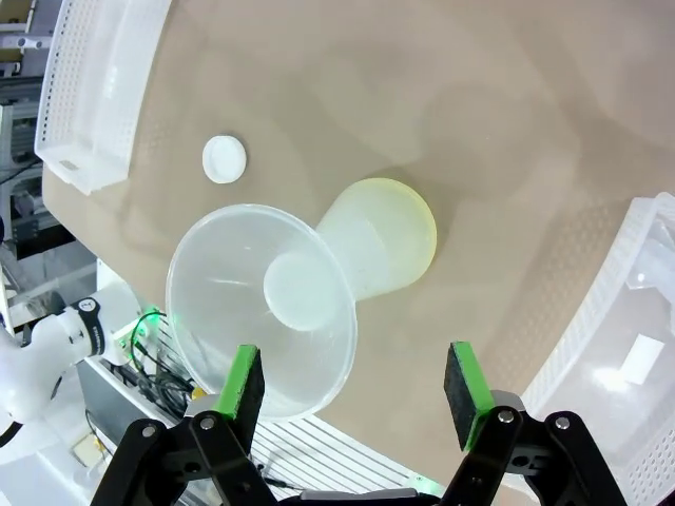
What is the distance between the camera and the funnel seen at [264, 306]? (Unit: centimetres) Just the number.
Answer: 22
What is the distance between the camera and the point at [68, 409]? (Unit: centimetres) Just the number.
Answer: 195
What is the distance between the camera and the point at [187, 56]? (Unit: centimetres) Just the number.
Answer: 40
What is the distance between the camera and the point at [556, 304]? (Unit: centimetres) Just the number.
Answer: 31
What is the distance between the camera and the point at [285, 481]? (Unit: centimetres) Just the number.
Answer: 74
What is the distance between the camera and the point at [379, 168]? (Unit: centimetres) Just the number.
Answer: 35
